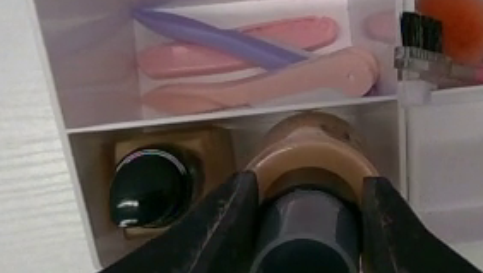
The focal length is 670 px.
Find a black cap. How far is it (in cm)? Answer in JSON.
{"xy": [155, 177], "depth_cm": 17.8}
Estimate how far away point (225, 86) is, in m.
0.251
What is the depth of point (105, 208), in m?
0.196
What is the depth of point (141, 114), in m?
0.254
